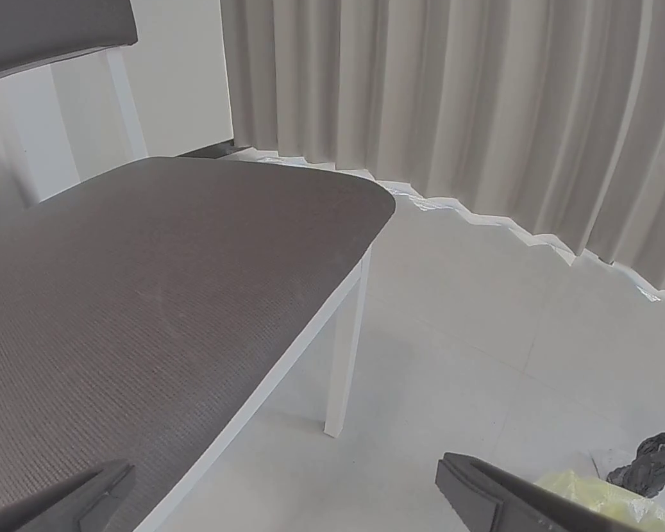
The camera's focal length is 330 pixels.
Work out how far the surface at 235,493 is from the camera's viewpoint. Roughly is fine.
=> 443 millimeters.
Is the surface at 338,363 nearer to the camera than the surface at 469,322, or the other way round?
=> The surface at 338,363.
how far away is the surface at 317,475 from the camera in this shot
Roughly is fine.
=> 486 millimeters.
How far is the surface at 338,363 to the surface at 533,154? Roughly is fine.
=> 1158 millimeters.
